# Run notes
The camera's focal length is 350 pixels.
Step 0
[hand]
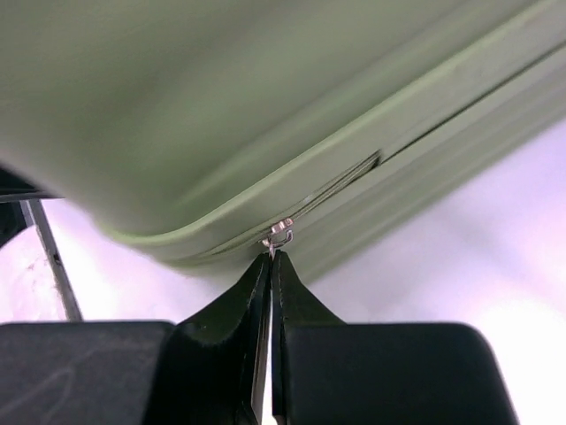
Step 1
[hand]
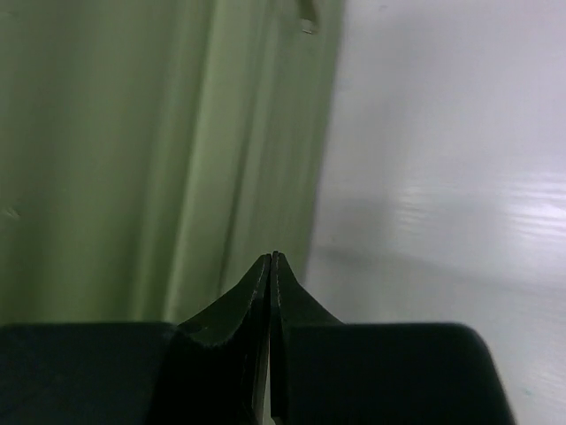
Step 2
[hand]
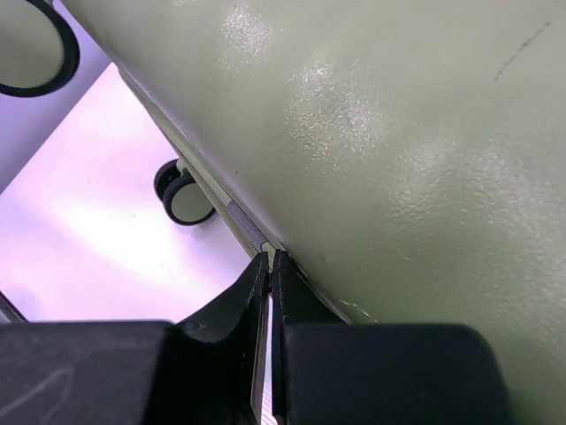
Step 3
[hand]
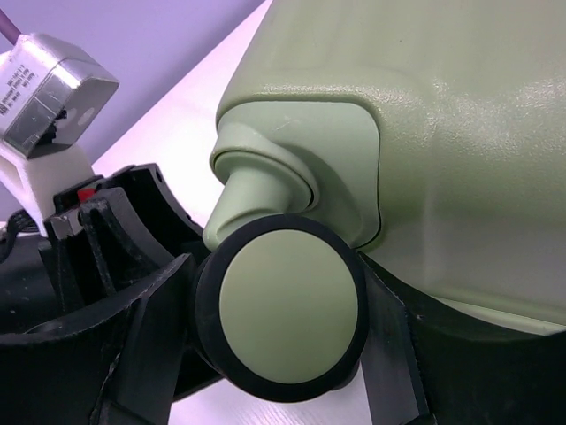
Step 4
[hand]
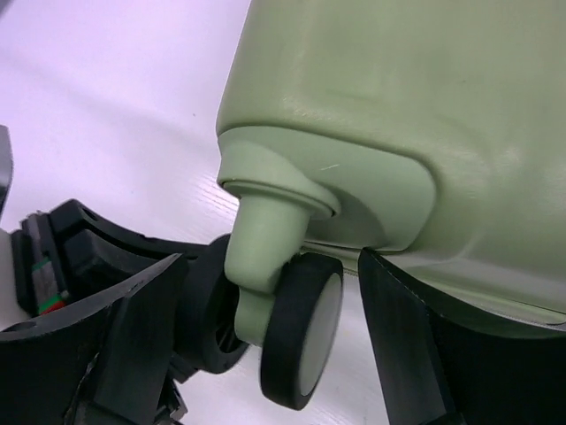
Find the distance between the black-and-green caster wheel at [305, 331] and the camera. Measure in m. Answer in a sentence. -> Seen from the camera, the black-and-green caster wheel at [305, 331] lies at a depth of 0.116 metres.
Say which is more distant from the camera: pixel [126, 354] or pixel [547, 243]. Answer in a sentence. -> In this photo, of pixel [126, 354] and pixel [547, 243], the more distant one is pixel [547, 243].
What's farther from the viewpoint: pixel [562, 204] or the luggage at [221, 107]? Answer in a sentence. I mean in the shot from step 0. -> Of pixel [562, 204] and the luggage at [221, 107], the more distant from the viewpoint is pixel [562, 204].
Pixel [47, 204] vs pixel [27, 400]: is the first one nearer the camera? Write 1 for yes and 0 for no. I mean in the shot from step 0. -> 0
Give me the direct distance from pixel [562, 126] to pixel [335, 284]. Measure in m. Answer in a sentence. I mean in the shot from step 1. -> Pixel [562, 126] and pixel [335, 284] sit about 0.162 metres from each other.
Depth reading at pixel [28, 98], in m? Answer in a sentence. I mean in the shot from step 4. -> Seen from the camera, pixel [28, 98] lies at a depth of 0.394 metres.
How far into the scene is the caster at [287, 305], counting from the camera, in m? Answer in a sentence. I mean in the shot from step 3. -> Measured from the camera, the caster at [287, 305] is 0.112 metres away.
